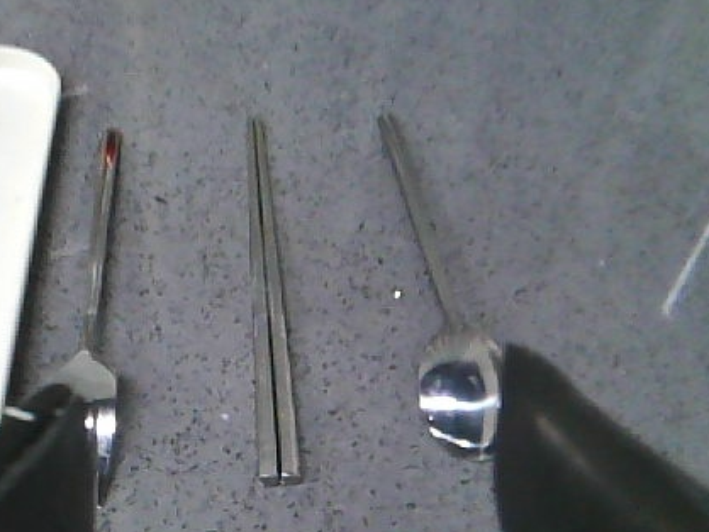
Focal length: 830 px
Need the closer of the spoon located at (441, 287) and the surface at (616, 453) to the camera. surface at (616, 453)
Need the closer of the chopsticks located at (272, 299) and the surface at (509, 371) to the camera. surface at (509, 371)
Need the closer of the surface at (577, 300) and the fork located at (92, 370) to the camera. fork located at (92, 370)
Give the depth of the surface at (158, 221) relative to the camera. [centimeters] 35.1
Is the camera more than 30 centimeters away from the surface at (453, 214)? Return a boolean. True
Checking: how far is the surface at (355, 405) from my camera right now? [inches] 12.0
